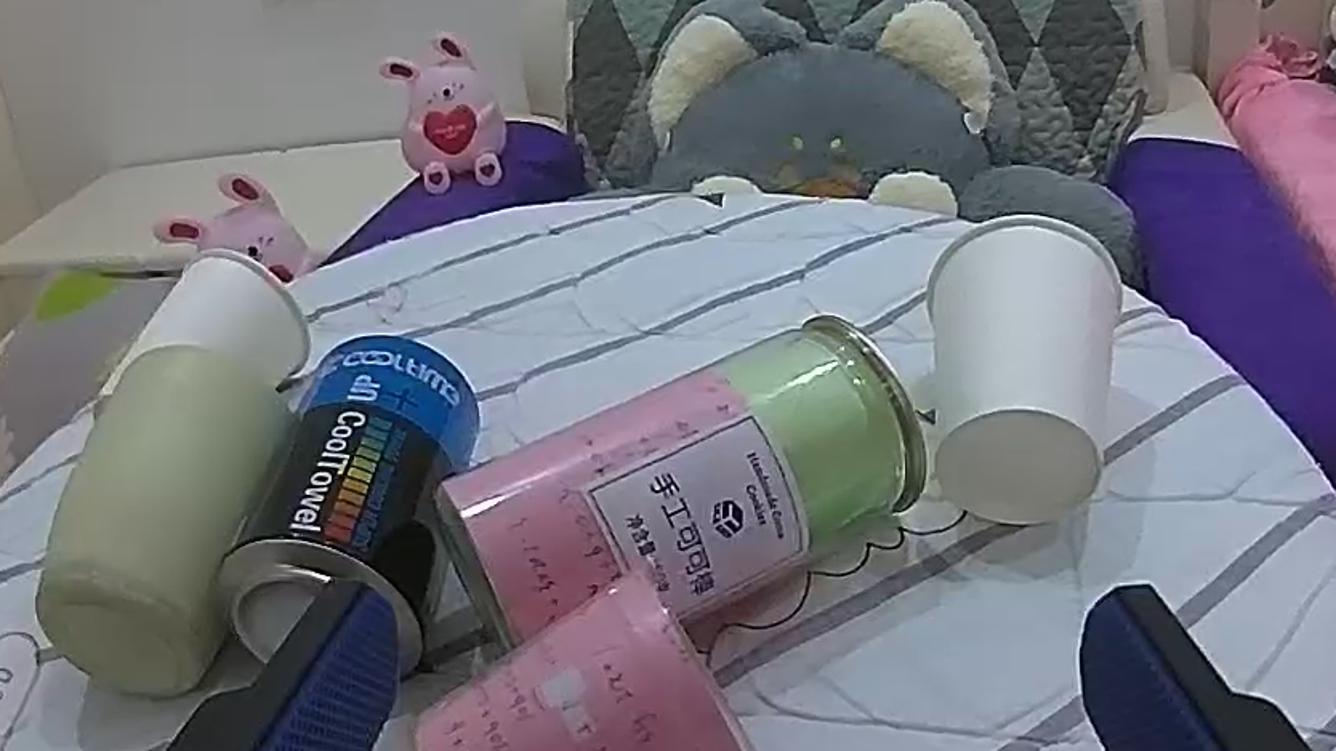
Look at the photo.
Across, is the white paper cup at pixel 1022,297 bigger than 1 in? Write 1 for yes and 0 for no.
1
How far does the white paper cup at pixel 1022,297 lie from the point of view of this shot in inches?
12.0 in from the camera.
